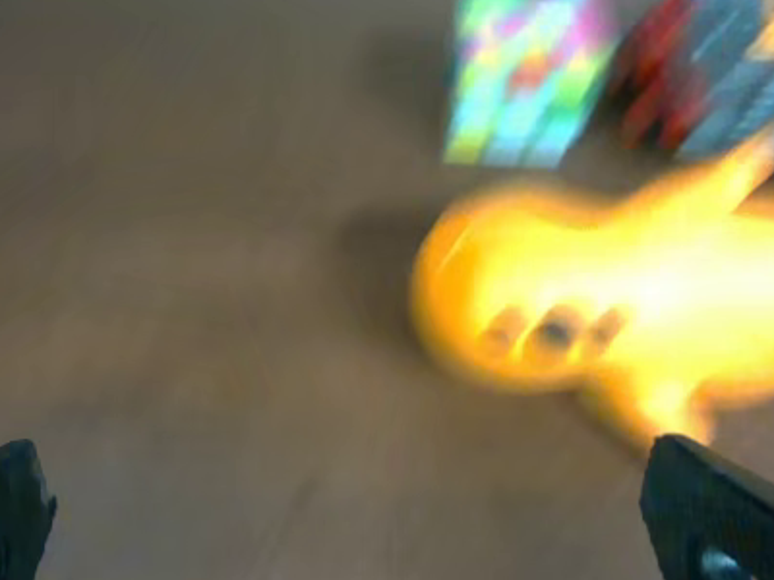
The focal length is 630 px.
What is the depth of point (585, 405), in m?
0.223
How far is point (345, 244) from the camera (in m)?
0.264
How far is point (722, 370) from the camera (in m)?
0.193
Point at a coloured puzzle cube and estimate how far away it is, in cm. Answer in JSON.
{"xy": [536, 28], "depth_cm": 26.6}
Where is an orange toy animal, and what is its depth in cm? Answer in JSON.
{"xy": [674, 300], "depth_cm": 18.5}
